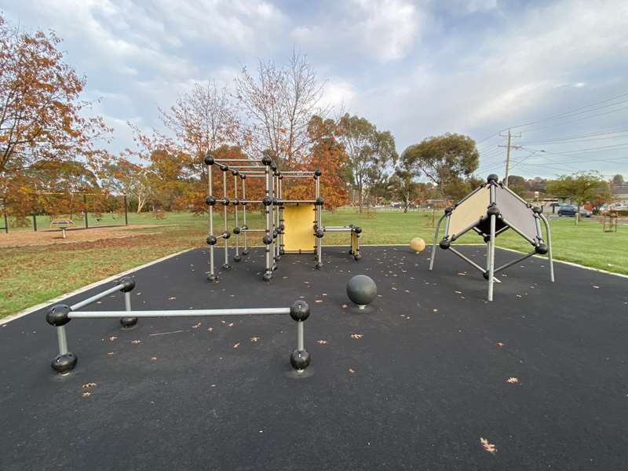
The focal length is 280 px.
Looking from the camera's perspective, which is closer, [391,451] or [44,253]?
[391,451]

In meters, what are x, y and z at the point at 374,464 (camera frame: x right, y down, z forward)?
(0.38, 1.43, 1.78)

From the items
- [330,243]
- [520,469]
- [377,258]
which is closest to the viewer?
[520,469]

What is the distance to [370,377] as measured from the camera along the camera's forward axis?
2699mm

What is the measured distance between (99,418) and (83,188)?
444 inches

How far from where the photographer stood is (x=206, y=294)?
17.0 feet

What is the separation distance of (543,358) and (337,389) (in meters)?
2.32

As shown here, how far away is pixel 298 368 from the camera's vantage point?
9.19 ft

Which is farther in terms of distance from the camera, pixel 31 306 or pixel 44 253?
pixel 44 253

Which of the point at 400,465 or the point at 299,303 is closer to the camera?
the point at 400,465

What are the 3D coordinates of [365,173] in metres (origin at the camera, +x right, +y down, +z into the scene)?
(7.77, -9.31, 42.97)

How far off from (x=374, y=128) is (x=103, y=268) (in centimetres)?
4007

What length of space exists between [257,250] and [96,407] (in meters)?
8.22

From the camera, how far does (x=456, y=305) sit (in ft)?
15.2

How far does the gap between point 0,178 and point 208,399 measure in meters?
10.9

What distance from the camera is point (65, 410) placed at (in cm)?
226

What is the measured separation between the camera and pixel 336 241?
13117mm

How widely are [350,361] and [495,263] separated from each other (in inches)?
264

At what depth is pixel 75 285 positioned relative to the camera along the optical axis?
5.61 metres

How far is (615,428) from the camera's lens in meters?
2.06

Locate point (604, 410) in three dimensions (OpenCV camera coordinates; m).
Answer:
(2.28, 1.38, 2.23)

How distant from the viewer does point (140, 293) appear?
5273 millimetres

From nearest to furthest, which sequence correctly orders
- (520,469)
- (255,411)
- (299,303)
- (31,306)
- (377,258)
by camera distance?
(520,469), (255,411), (299,303), (31,306), (377,258)
